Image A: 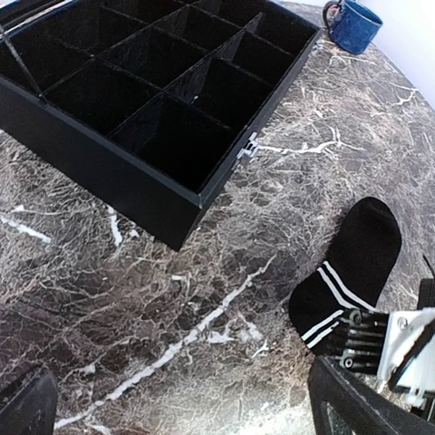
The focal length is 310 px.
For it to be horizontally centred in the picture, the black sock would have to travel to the left.
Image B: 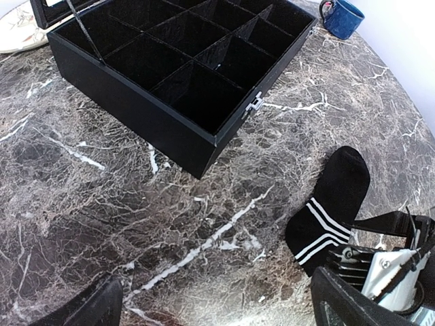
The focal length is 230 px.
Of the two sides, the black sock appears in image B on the right.
